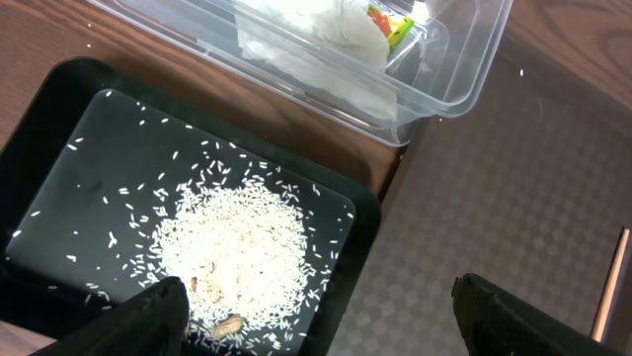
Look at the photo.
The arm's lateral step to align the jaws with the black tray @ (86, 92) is 7.5 inches to the left.
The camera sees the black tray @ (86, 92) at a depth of 10.3 inches.
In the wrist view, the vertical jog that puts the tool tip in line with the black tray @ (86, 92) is 0.8 inches up.
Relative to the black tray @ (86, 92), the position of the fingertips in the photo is lower.
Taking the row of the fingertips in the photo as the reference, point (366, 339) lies below it.
